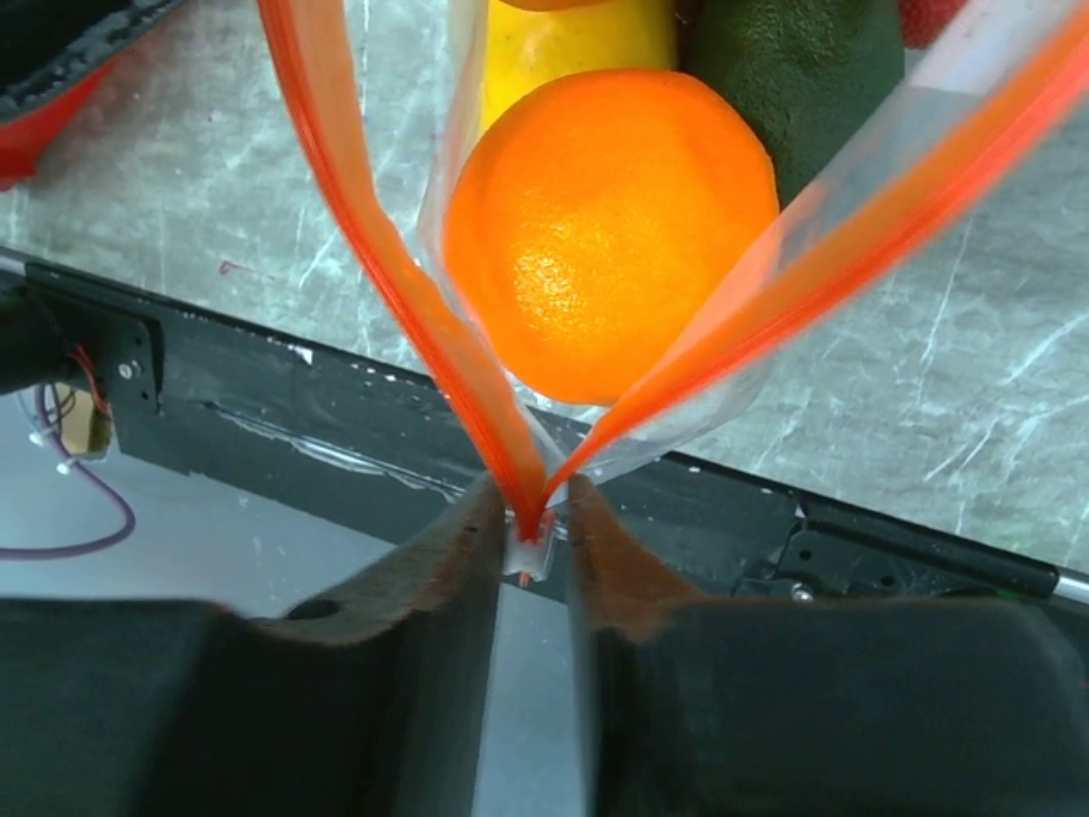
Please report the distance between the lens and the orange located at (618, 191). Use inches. 5 inches
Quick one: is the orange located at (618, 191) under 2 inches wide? no
